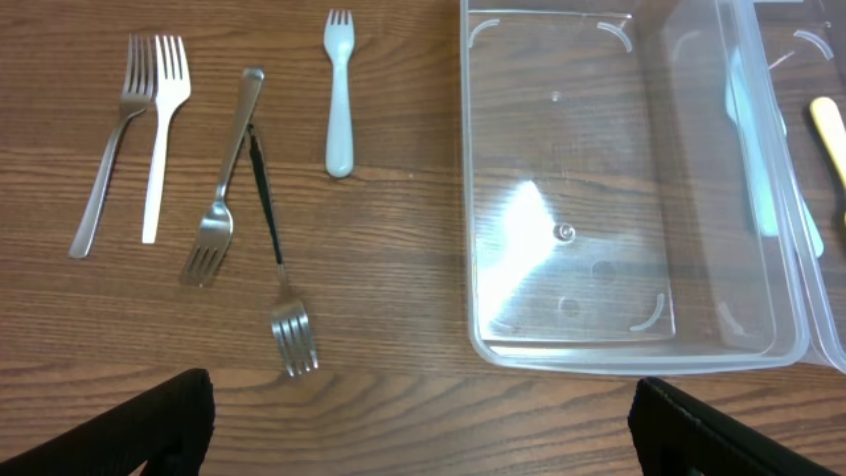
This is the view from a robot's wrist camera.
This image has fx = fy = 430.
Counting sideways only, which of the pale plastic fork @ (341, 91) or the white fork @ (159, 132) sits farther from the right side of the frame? The white fork
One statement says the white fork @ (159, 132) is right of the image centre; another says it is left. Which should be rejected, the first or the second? The first
